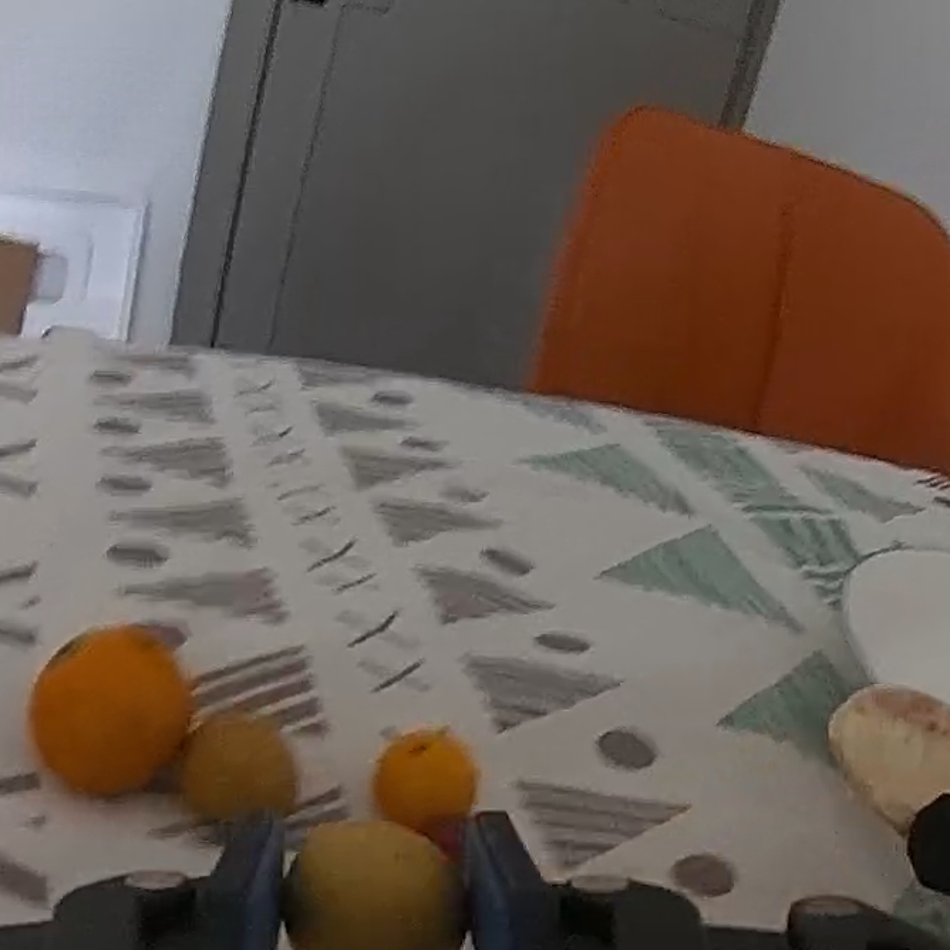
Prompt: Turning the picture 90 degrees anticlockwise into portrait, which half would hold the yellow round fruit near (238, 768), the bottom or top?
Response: Bottom

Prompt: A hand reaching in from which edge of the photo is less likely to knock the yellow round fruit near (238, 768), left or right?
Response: Right

